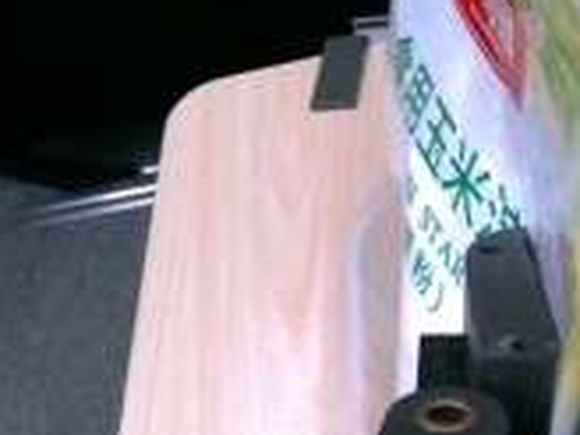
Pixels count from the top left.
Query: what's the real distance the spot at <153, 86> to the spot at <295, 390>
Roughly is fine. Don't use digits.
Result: eighty-six centimetres
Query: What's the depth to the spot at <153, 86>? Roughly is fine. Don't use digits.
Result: one hundred nine centimetres
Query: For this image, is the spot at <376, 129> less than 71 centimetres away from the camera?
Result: yep
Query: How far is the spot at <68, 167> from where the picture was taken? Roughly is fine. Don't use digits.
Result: one hundred thirty-one centimetres
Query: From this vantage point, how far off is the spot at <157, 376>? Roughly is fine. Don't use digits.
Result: thirty centimetres
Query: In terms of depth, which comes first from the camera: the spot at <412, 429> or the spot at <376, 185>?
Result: the spot at <412, 429>
